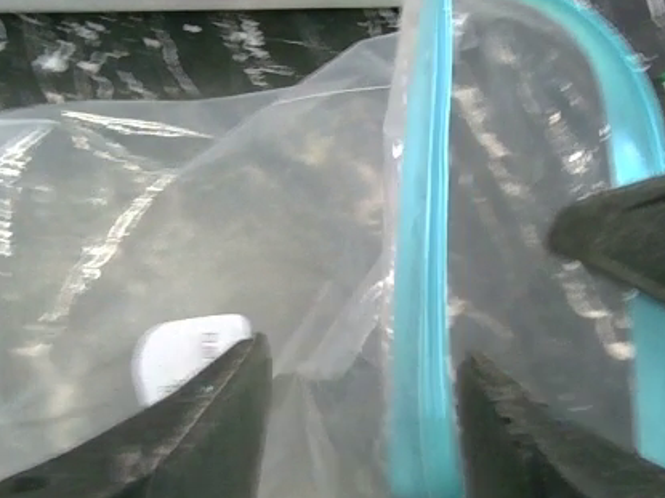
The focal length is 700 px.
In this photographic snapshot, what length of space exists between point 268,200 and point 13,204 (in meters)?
0.13

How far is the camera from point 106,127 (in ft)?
1.25

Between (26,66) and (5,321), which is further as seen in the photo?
(26,66)

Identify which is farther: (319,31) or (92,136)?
(319,31)

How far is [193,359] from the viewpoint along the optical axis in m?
0.36

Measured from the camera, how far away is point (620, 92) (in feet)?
0.56

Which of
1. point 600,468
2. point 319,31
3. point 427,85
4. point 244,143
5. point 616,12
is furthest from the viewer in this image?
point 616,12

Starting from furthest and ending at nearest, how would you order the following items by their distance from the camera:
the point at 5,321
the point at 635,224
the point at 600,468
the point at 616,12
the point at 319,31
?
the point at 616,12, the point at 319,31, the point at 5,321, the point at 635,224, the point at 600,468

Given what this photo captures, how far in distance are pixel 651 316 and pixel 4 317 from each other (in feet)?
0.94

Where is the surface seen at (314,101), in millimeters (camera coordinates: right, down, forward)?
(-10, -90, 431)

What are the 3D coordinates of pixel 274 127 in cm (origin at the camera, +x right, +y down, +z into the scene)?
(-3.3, -7.2, 41.9)

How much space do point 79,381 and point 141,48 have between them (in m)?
0.19

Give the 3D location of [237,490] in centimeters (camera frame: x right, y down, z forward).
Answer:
(-1.6, 4.1, 11.8)

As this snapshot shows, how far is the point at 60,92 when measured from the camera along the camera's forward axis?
0.38 m

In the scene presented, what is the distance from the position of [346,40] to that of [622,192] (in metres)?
0.32

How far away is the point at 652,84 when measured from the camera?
1.869 feet

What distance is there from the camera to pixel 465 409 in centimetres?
12.6

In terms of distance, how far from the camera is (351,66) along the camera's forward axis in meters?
0.45

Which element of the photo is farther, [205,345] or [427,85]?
[205,345]

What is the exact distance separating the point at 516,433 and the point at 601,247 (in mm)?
94

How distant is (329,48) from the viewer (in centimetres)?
45.4

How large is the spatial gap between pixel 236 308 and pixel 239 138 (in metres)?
0.10

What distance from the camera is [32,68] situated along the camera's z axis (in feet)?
1.24
